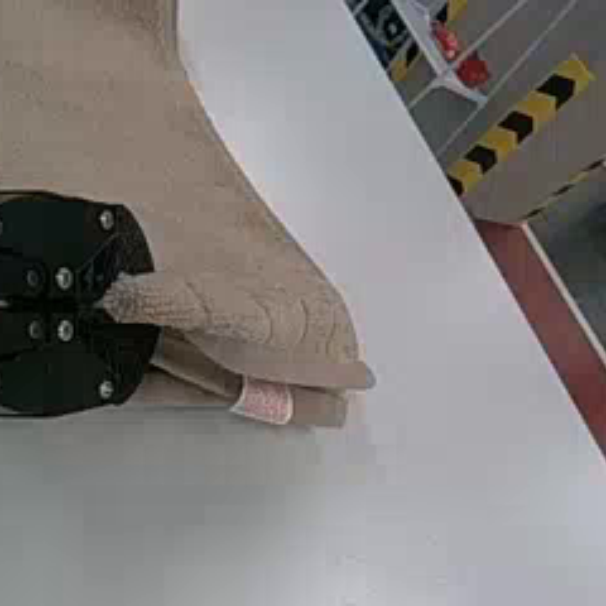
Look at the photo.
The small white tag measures 0.7 inches across.
